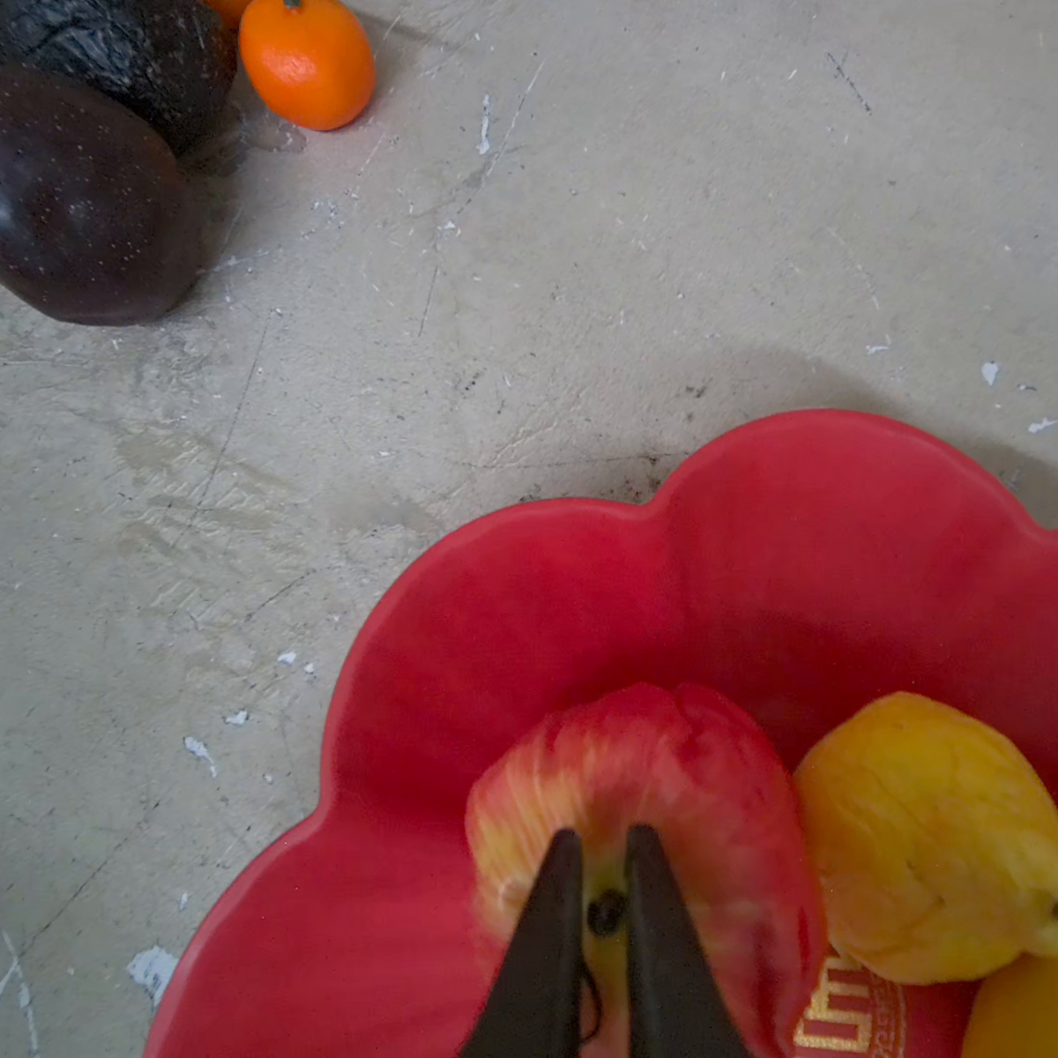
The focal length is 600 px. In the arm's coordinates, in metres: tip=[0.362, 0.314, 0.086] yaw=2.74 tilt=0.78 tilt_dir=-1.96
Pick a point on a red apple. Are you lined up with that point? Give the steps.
Red apple: at (655, 758)
Where the gripper would land if lowered straight down: (591, 866)
Gap right in the image ~ 0.010 m
Gap up in the image ~ 0.015 m
Image right, in the arm's axes = (cos(yaw), sin(yaw)) = (cos(2.74), sin(2.74)) = (-0.920, 0.391)
Image up, in the arm's axes = (-sin(yaw), cos(yaw)) = (-0.391, -0.920)
Move = gap right * image right + gap up * image up = 0.010 * (-0.920, 0.391) + 0.015 * (-0.391, -0.920) = (-0.015, -0.010) m
Goal = tip + move = (0.362, 0.314) + (-0.015, -0.010) = (0.347, 0.304) m
Distance to move = sqrt((-0.015)**2 + (-0.010)**2) = 0.018 m
Lined up (within 0.02 m)? 0.018 < 0.02, so yes
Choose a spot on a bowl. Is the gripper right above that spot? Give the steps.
Bowl: at (831, 567)
Where the gripper would land if lowered straight down: (591, 866)
Gap right in the image ~ 0.059 m
Gap up in the image ~ 0.055 m
Image right, in the arm's axes = (cos(yaw), sin(yaw)) = (cos(2.74), sin(2.74)) = (-0.920, 0.391)
Image up, in the arm's axes = (-sin(yaw), cos(yaw)) = (-0.391, -0.920)
Move = gap right * image right + gap up * image up = 0.059 * (-0.920, 0.391) + 0.055 * (-0.391, -0.920) = (-0.076, -0.028) m
Goal = tip + move = (0.362, 0.314) + (-0.076, -0.028) = (0.286, 0.286) m
Distance to move = sqrt((-0.076)**2 + (-0.028)**2) = 0.081 m
Lined up (within 0.02 m)? 0.081 >= 0.02, so no
